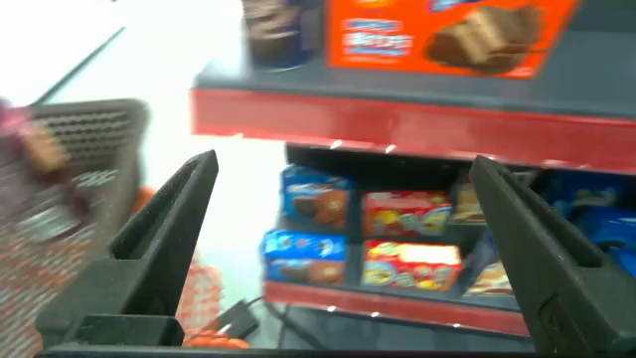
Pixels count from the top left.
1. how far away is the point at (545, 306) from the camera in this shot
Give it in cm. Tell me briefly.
The camera is separated from the point at (545, 306) by 8.5 centimetres.
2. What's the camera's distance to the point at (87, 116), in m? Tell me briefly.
The distance between the lens and the point at (87, 116) is 0.445 metres.
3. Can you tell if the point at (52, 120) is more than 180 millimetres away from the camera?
yep
